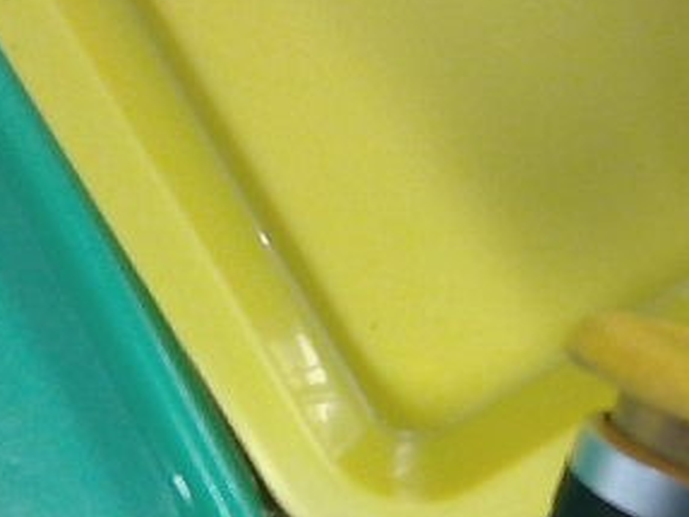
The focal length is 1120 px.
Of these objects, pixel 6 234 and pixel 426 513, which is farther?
pixel 6 234

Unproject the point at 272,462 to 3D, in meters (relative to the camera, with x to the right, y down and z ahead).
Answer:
(-0.015, 0.042, 0.233)

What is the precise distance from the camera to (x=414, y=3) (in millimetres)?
263

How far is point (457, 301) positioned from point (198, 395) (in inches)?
2.53

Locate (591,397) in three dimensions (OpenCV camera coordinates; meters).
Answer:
(0.055, 0.031, 0.242)

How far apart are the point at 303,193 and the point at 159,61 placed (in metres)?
0.042

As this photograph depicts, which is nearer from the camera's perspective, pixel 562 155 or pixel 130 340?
pixel 130 340

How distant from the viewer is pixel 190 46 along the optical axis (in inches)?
10.34

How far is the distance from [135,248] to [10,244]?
4.3cm

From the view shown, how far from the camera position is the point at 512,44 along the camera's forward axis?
0.861 feet

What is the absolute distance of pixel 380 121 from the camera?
262 mm

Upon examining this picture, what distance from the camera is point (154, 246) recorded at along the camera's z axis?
0.765 feet

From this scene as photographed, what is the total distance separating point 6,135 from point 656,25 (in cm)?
14.6

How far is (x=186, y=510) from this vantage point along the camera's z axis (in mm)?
252

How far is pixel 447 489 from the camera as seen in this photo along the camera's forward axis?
0.235m

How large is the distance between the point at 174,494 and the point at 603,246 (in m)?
0.115

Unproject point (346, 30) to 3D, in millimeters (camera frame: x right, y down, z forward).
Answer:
(1, -52, 263)

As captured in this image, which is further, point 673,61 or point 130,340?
point 673,61

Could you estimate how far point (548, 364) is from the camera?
0.857 ft

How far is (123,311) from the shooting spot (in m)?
0.239

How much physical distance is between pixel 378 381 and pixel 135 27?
0.095m
